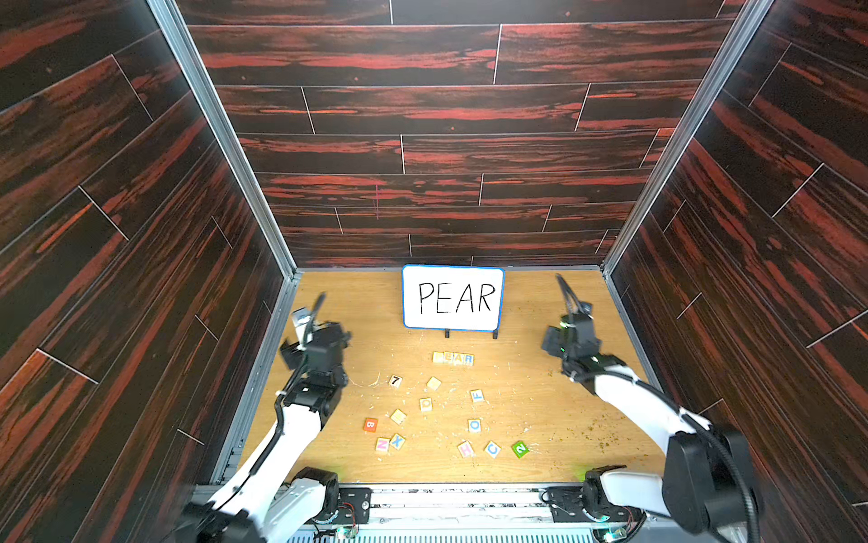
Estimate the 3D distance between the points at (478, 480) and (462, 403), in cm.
18.8
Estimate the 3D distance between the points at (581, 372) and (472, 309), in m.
0.415
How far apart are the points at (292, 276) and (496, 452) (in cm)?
92.5
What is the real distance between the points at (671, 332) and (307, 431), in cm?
97.1
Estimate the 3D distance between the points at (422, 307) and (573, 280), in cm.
57.1
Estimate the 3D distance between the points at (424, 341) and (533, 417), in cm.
37.8
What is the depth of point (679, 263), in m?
0.882
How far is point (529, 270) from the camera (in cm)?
122.4
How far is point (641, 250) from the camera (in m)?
1.064
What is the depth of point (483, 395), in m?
0.904
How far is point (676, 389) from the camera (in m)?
0.913
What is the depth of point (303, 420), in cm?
56.7
